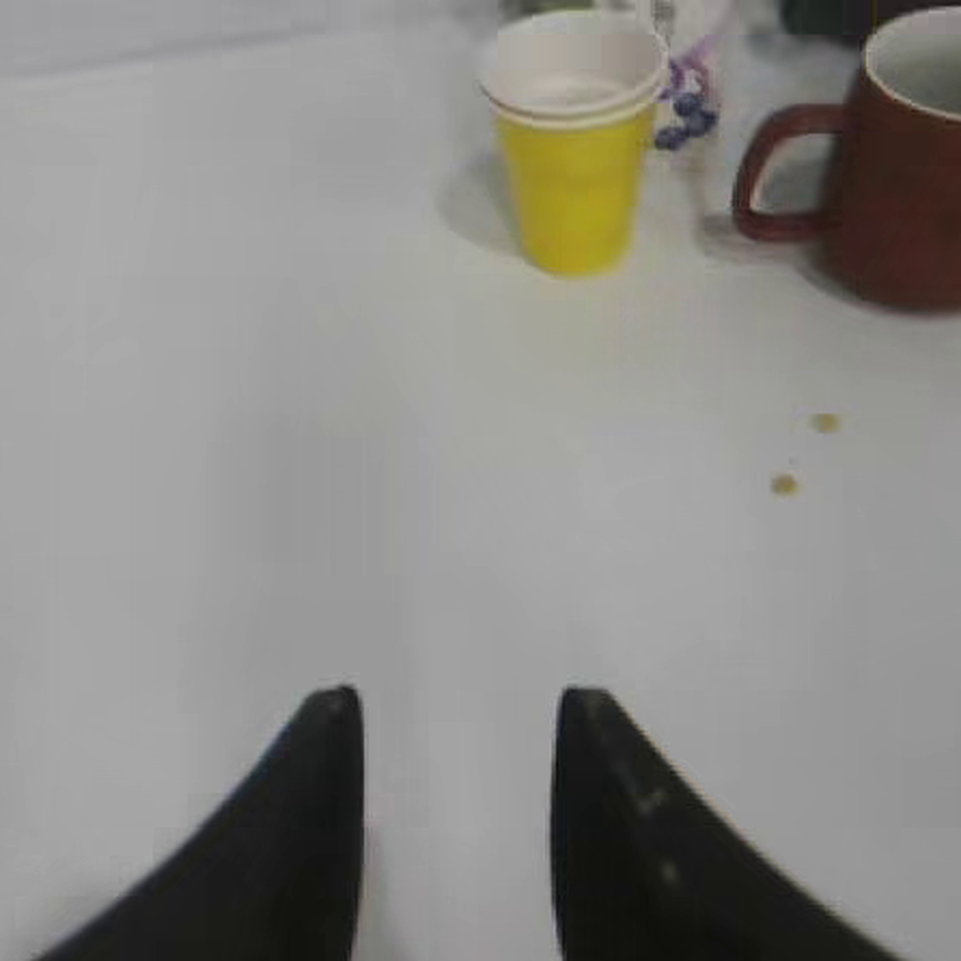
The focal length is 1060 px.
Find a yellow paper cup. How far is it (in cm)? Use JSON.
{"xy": [574, 80], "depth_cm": 42.8}
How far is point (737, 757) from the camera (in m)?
0.300
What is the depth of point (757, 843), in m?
0.285
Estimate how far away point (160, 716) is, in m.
0.329
